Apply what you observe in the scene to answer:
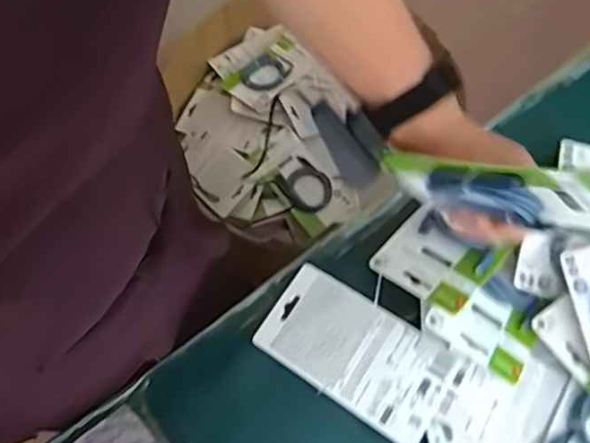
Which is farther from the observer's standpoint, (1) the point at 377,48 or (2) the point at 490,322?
(2) the point at 490,322

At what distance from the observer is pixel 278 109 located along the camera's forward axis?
1028 millimetres

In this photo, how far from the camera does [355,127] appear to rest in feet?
1.412

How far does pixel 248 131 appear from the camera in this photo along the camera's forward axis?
1.037 meters

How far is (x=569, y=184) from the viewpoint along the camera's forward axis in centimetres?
36.8

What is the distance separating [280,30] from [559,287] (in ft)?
2.387

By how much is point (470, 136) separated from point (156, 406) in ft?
1.221

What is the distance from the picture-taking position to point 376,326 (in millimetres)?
588

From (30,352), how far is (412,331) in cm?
38.3

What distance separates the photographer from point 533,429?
56.0 centimetres

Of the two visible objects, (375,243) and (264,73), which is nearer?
(375,243)

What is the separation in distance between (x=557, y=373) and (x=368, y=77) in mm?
351

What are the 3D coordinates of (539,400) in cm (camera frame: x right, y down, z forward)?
(22.8, 16.8, 57.1)

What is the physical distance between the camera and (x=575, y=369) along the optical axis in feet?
1.846

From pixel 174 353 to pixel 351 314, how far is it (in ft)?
0.595

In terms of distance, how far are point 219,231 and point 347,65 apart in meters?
0.154

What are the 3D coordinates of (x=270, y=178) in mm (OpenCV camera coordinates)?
(-43, -74, 986)

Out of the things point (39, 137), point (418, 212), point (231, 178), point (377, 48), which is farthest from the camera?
point (231, 178)

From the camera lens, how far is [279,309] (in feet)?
1.958

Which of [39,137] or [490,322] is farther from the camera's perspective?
[490,322]

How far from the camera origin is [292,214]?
3.220ft

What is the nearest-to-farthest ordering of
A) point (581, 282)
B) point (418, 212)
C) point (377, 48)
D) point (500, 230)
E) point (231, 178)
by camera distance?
point (377, 48), point (500, 230), point (581, 282), point (418, 212), point (231, 178)

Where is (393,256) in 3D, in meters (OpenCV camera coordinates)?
(0.099, 0.035, 0.603)
